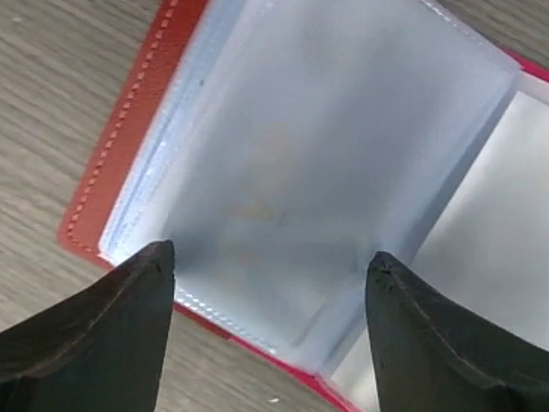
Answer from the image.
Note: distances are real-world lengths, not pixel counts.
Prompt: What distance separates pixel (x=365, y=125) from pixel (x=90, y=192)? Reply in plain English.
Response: A straight line from pixel (x=365, y=125) to pixel (x=90, y=192) would be 8.0 centimeters long.

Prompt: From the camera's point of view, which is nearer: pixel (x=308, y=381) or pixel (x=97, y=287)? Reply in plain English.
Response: Weighing pixel (x=308, y=381) against pixel (x=97, y=287) for camera distance, the nearer is pixel (x=97, y=287).

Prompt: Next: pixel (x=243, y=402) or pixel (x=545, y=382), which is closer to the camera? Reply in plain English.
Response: Comparing how far pixel (x=243, y=402) and pixel (x=545, y=382) are from the camera, the nearer is pixel (x=545, y=382).

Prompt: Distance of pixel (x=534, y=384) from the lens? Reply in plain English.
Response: From the lens, pixel (x=534, y=384) is about 6.8 centimeters away.

